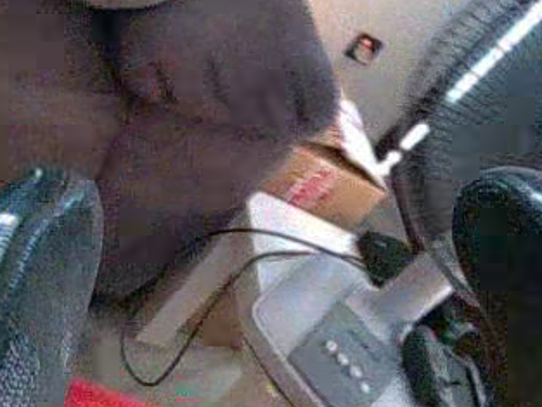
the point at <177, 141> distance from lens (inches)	31.8
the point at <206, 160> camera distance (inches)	33.0
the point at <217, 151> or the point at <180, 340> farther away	point at <180, 340>
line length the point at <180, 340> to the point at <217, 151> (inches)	16.6
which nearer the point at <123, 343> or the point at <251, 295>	point at <251, 295>
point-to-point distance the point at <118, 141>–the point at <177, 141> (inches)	2.7
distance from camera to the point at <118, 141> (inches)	31.5
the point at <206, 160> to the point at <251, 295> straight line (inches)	6.6
